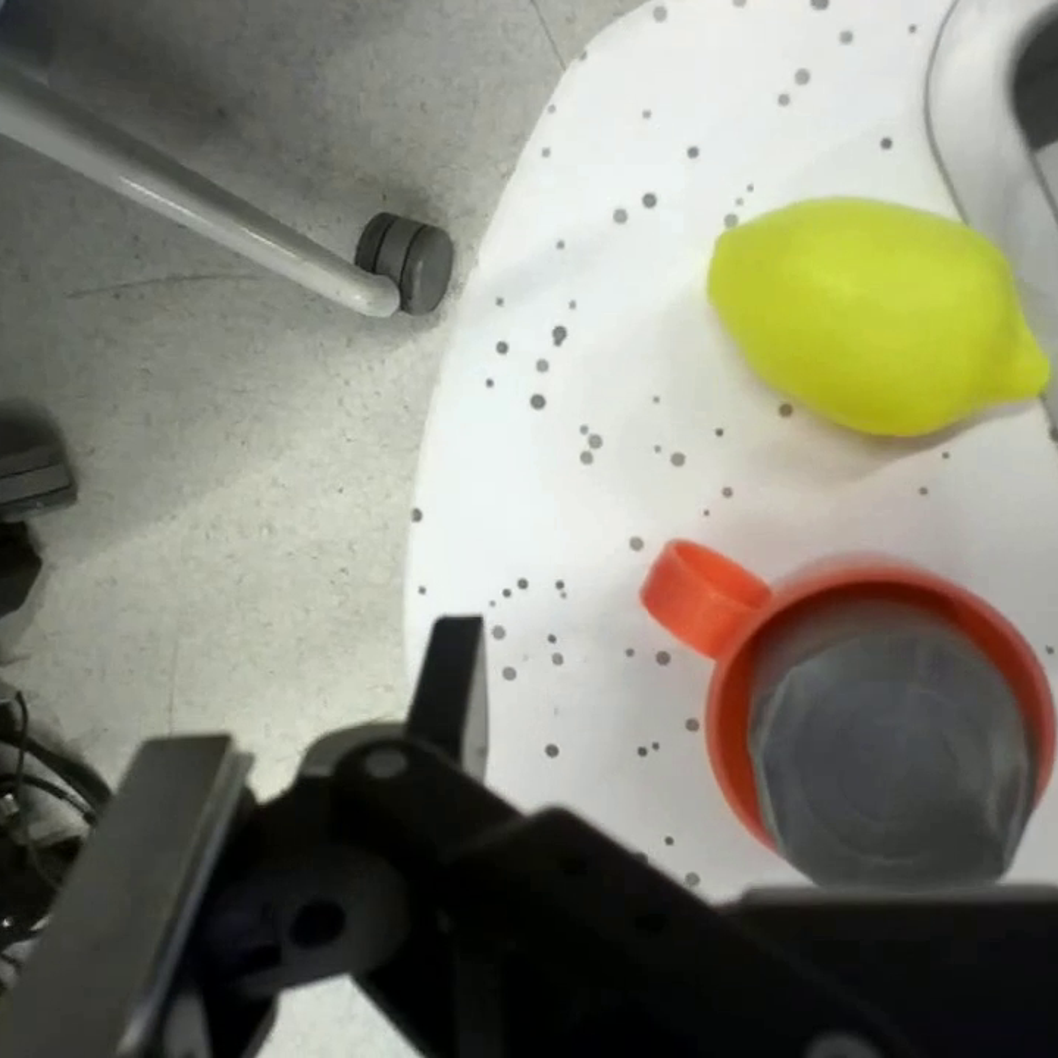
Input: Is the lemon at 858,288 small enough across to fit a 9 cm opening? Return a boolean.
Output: true
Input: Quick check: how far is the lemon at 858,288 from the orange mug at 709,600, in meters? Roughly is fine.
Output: 0.06
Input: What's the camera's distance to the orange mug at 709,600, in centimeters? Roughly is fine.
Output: 21
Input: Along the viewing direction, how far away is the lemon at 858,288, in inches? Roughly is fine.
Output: 7
